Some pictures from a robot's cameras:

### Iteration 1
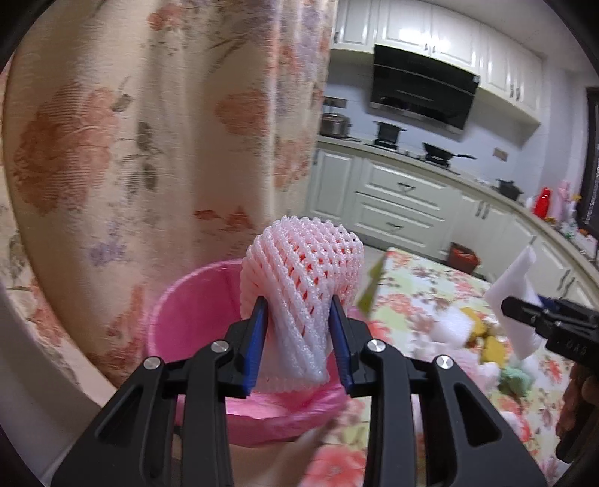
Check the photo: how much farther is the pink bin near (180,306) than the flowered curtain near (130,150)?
Around 10.6 cm
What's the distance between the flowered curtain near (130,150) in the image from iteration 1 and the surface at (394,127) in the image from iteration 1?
Around 188.8 cm
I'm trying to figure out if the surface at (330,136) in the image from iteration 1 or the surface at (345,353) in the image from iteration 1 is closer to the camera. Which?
The surface at (345,353) in the image from iteration 1

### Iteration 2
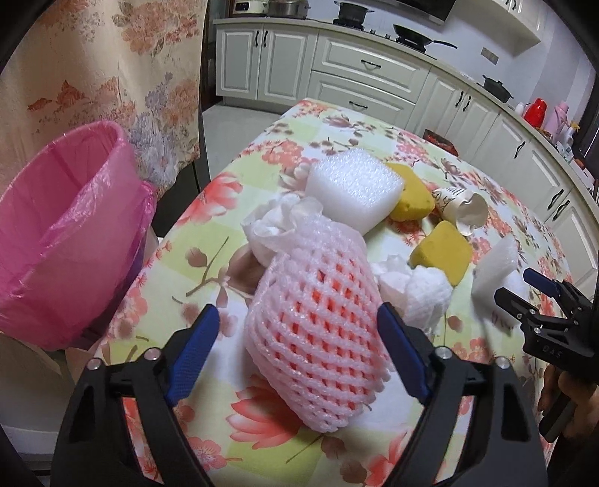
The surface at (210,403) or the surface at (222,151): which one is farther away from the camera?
The surface at (222,151)

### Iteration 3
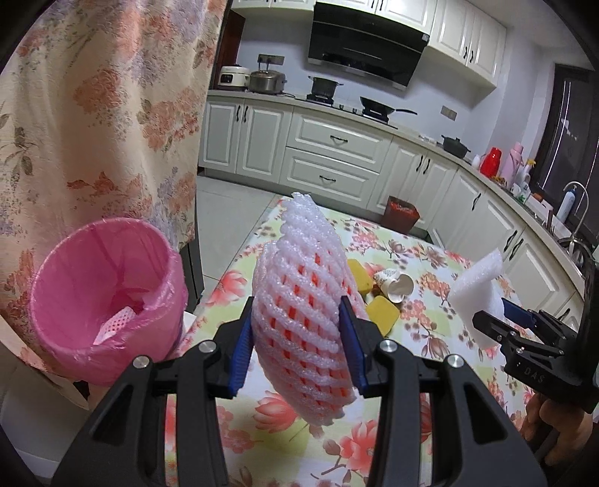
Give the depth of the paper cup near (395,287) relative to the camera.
Around 34.7 cm

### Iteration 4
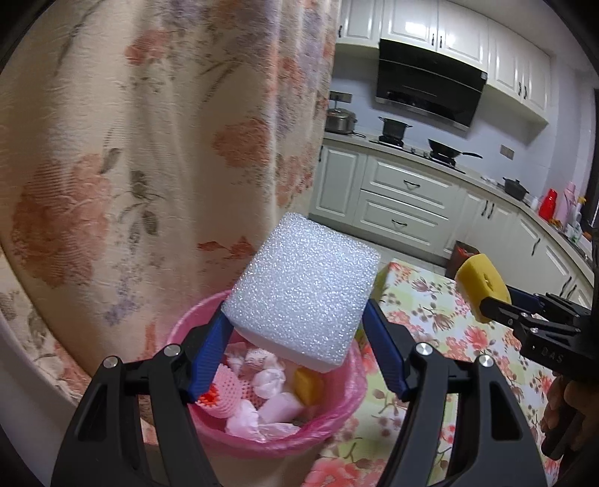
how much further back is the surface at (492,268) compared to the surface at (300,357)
Around 8.1 cm
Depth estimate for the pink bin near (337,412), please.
Around 18.8 cm
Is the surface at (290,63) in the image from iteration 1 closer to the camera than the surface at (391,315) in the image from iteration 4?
Yes
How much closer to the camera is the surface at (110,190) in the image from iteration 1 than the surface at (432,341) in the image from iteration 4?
22.7 cm
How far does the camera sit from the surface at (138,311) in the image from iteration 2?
Around 13.9 cm
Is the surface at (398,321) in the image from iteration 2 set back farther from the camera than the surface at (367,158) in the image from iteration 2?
No
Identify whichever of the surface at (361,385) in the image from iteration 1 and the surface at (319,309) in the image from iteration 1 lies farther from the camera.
The surface at (319,309) in the image from iteration 1
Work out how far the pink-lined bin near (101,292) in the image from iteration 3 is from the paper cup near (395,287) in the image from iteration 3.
Around 52.8 cm
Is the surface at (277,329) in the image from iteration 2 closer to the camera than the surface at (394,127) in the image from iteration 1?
Yes
